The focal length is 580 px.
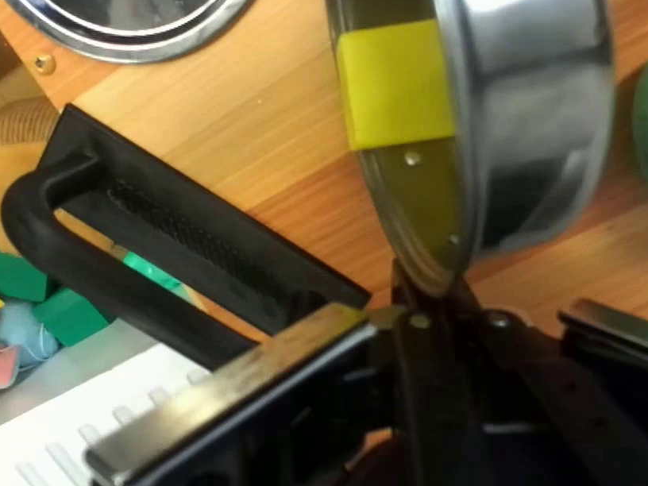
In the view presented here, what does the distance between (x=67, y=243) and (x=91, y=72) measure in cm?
7.3

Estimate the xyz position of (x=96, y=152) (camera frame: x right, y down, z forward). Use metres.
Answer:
(-0.078, -0.031, 0.203)

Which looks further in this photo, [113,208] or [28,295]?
[28,295]

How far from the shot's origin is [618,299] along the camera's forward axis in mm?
219

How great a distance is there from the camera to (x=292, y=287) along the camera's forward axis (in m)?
0.209

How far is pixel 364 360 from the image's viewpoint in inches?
4.77

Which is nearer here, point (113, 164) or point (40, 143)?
point (113, 164)

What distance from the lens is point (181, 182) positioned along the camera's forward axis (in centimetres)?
20.1

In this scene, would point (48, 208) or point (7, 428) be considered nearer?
point (48, 208)

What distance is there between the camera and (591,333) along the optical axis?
119mm

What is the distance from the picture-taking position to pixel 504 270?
8.67 inches

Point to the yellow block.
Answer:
[397,84]

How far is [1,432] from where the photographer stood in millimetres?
263

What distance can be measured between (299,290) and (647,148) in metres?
0.119

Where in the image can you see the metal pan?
[534,111]

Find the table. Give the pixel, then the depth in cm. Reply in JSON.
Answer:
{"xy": [252, 127], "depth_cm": 20.2}

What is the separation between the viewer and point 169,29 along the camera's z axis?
194 mm

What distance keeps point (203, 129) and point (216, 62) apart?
0.076ft

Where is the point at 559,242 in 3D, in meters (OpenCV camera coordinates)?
(0.088, 0.000, 0.214)

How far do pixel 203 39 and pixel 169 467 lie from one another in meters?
0.147
